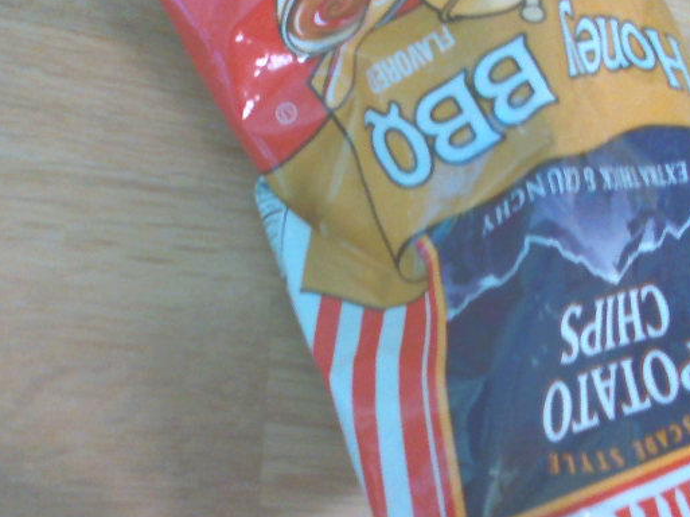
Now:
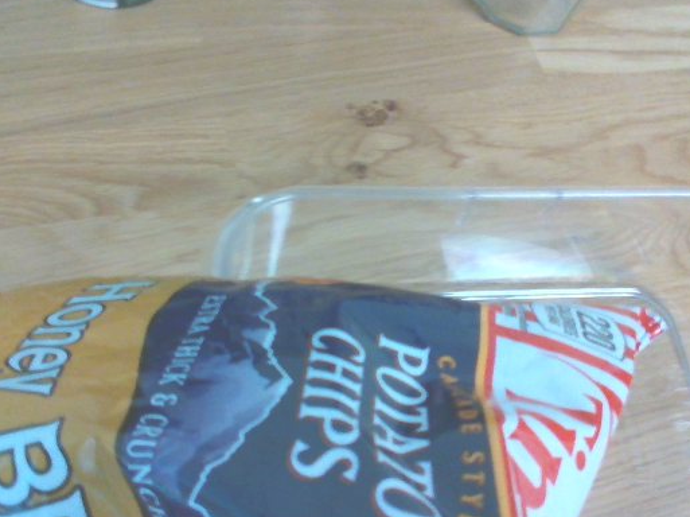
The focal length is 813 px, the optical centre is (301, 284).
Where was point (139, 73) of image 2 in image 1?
out of view
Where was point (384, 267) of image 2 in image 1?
out of view
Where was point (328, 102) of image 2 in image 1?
out of view
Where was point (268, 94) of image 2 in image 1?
out of view
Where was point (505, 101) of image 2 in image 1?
out of view
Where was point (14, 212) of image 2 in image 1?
out of view
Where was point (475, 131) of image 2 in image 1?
out of view
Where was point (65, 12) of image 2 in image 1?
out of view
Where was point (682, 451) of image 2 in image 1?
out of view
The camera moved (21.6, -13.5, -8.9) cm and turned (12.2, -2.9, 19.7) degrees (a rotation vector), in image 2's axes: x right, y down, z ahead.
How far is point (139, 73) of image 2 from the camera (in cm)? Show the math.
In image 1: out of view, so can't triangulate
Depth ≈ 43.5 cm
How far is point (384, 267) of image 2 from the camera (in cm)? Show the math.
In image 1: out of view, so can't triangulate
Depth ≈ 41.1 cm
